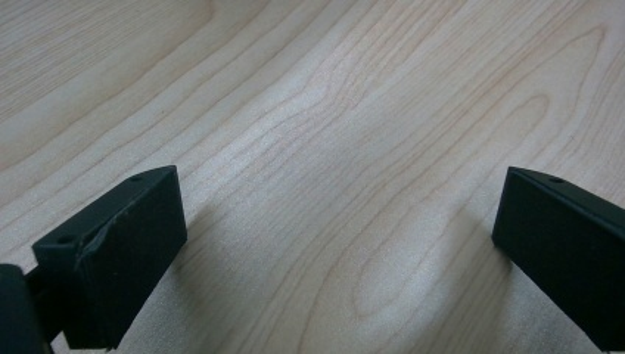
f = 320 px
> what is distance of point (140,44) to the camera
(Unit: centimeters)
roughly 10.3 centimeters
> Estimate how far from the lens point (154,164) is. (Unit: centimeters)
roughly 8.5 centimeters
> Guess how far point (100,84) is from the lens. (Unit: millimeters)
roughly 96 millimeters
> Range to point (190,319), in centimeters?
roughly 7.0 centimeters
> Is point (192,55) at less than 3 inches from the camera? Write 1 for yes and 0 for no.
0
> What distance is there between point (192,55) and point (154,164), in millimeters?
roughly 39 millimeters
